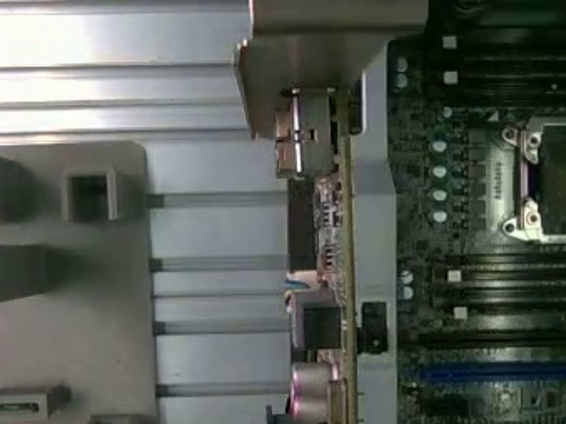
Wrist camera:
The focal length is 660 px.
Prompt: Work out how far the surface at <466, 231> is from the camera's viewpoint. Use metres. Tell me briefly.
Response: The surface at <466, 231> sits about 0.399 meters away.

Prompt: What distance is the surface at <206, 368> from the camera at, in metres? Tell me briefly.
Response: 0.408 meters, roughly.

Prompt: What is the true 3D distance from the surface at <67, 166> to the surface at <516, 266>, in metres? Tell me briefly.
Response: Straight line: 0.280 meters.

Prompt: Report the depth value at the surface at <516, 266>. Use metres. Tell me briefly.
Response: It's about 0.398 meters away.

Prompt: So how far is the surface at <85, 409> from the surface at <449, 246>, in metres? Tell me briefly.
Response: Looks like 0.246 meters.

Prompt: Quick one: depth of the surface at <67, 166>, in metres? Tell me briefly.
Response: That's 0.407 meters.

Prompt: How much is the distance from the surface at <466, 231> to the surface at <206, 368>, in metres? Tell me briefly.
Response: 0.182 meters

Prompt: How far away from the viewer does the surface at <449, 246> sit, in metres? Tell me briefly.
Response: Its depth is about 0.398 meters.

